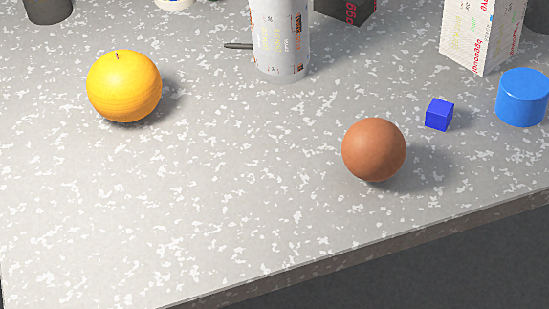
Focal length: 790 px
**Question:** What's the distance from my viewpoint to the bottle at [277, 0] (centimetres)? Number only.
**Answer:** 84.8

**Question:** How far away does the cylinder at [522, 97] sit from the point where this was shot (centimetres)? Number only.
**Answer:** 83.6

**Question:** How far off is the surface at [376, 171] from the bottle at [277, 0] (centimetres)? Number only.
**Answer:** 21.8

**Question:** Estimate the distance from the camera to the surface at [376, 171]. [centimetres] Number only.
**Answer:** 78.3

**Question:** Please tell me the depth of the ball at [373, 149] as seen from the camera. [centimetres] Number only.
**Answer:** 77.4

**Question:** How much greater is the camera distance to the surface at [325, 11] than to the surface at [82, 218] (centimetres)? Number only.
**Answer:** 21.1

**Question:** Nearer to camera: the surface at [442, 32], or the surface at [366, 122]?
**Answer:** surface at [366, 122]

